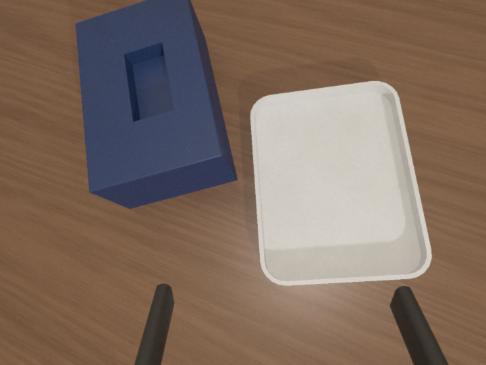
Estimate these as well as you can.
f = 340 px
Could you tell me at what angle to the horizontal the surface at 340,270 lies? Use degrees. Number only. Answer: 0
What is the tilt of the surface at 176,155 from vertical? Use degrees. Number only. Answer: 90
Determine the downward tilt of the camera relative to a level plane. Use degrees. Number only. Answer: 71
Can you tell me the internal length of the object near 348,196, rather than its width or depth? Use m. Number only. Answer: 0.112
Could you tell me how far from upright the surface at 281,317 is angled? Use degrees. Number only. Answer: 90
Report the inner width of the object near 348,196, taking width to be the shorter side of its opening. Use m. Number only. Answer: 0.085
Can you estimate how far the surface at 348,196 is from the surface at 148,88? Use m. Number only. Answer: 0.136
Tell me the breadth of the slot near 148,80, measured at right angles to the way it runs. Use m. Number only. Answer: 0.024
